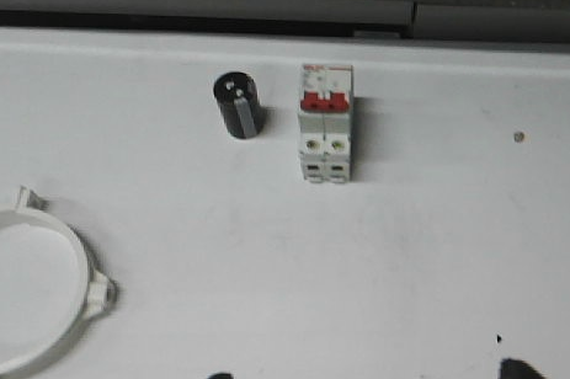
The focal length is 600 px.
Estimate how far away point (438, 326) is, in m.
0.412
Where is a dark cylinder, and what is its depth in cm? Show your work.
Location: (234, 89)
Edges: (228, 73), (250, 137)
Size in pixels = √((250 − 228)² + (137 − 73)²) = 68 px
True size ≈ 4.9 cm
Distance = focal length × true size / size in pixels = 600 × 4.9 / 68 = 43.2 cm
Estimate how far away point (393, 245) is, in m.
0.435
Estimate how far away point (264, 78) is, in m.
0.488
